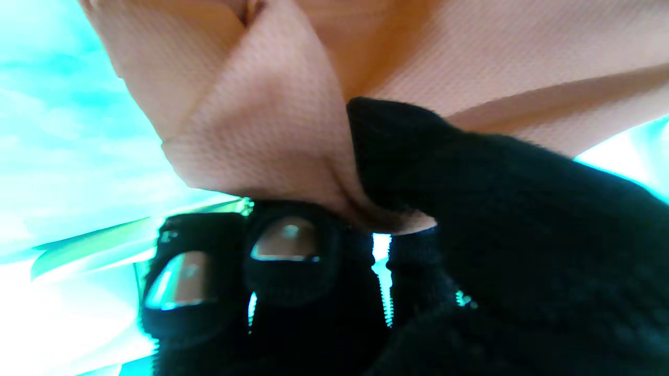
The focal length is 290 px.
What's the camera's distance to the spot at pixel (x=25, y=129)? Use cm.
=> 15.5 cm from the camera.
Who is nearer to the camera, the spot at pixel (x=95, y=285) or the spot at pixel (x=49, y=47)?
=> The spot at pixel (x=49, y=47) is nearer.
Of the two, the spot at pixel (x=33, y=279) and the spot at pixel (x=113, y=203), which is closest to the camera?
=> The spot at pixel (x=113, y=203) is nearer the lens.
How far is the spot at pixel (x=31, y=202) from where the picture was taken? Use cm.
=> Roughly 25.7 cm.
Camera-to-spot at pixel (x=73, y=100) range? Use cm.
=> I'd say 14.3 cm.
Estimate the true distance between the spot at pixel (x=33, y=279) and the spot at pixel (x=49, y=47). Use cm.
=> I'd say 47.8 cm.
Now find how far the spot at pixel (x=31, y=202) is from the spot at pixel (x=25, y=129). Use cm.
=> Estimated: 15.6 cm.
